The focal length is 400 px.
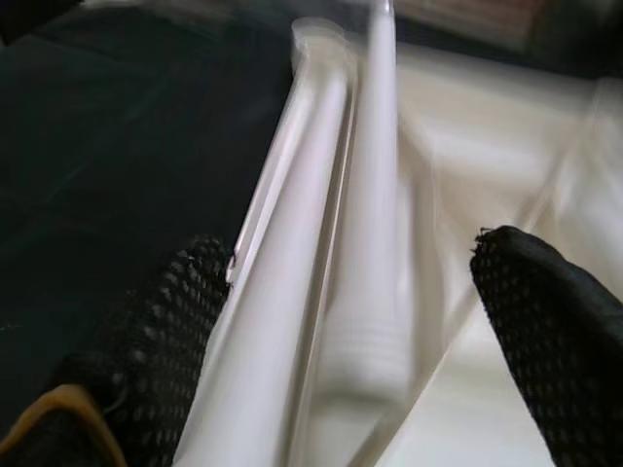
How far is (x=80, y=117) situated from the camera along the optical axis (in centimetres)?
34.7

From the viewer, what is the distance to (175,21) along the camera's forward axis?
0.505 meters

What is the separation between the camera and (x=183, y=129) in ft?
1.209

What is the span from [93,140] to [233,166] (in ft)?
0.386

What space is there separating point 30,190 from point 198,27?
329 millimetres

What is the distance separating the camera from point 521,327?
0.260 feet

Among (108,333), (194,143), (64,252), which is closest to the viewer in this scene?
(108,333)

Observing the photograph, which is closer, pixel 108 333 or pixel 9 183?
pixel 108 333

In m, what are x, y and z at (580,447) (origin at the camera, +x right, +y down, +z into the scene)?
(0.043, 0.035, 0.063)

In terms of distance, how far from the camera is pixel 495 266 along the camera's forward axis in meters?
0.089

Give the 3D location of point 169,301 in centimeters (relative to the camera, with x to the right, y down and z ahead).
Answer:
(-2.5, 1.3, 7.0)

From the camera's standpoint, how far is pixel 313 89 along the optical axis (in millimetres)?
413

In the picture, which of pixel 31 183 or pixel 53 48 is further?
pixel 53 48

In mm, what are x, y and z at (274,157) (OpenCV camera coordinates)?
(-29, -58, 313)

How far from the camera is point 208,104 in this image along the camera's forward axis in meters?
0.405

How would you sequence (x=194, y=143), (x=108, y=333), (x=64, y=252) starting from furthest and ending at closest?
(x=194, y=143) → (x=64, y=252) → (x=108, y=333)

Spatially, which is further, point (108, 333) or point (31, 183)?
point (31, 183)

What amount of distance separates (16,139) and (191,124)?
0.457 feet

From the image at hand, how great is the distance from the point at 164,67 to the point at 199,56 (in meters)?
0.049

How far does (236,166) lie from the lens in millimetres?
353

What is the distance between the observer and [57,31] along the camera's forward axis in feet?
1.403

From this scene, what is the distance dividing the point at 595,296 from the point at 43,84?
446mm

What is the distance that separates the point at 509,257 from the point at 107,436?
79 mm
